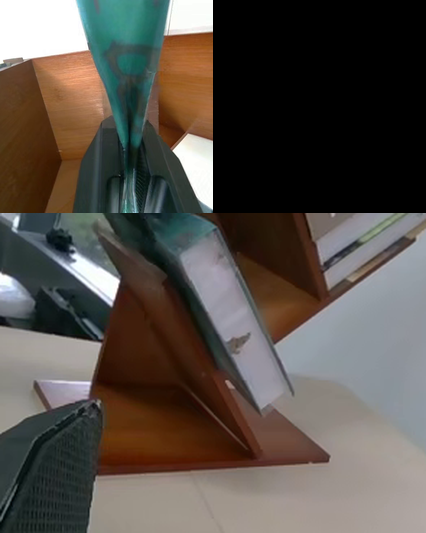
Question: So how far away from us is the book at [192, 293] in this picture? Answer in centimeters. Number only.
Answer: 40.3

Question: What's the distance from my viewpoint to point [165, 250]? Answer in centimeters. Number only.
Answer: 39.0

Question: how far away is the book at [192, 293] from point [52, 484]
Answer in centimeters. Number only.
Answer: 33.1

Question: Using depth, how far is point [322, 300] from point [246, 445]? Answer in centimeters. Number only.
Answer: 15.8

